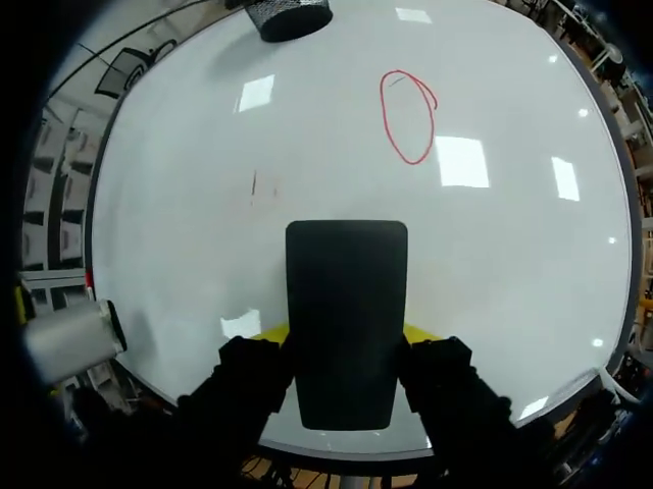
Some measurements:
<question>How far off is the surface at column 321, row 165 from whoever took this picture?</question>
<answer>The depth is 12.7 cm.</answer>
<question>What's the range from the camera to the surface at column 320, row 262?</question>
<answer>Roughly 8.4 cm.</answer>
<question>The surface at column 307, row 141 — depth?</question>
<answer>Around 12.9 cm.</answer>
